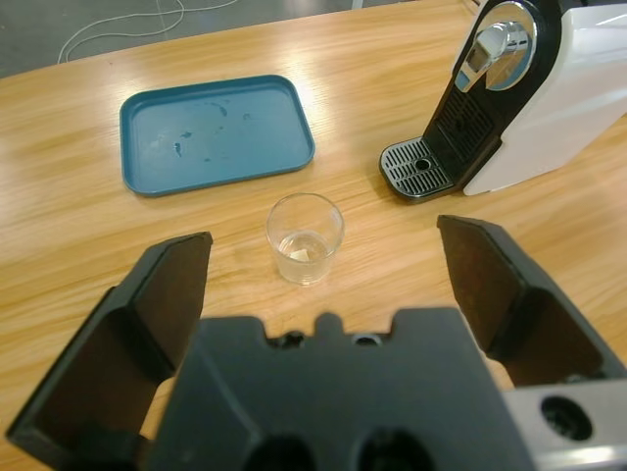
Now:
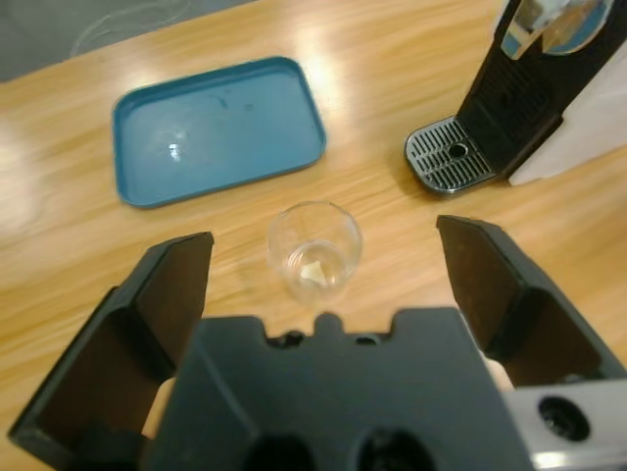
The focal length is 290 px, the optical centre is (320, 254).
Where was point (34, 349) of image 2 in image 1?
[34, 320]
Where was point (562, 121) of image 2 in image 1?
[501, 143]
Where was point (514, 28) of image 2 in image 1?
[465, 68]
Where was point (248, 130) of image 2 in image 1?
[246, 135]
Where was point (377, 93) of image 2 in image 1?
[358, 114]
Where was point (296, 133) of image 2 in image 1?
[288, 141]
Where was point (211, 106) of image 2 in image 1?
[212, 112]
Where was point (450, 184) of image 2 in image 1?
[416, 191]
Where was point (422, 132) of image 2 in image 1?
[394, 148]
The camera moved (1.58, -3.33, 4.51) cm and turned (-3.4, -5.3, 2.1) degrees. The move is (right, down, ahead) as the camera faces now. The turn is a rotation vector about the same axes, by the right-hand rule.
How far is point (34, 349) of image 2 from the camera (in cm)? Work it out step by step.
Same point in image 1: (34, 320)
Lens distortion: too large to triangulate
Estimated depth: about 27.4 cm
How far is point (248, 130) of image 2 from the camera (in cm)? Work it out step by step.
Same point in image 1: (246, 135)
Lens distortion: small
Without the rotation = (246, 135) rotated by (3.4, 5.3, -2.1) degrees = (268, 119)
Parallax in x = 268 - 248 = 20 px
Pixels from centre = 268 - 320 = -52 px
Depth = (focal length * move right - pixels from centre * move ahead) / parallax = (290 * 1.58 - (-52) * 4.51) / 20 = (458.2 - (-234.52)) / 20 = 692.72 / 20 = 34.6 cm
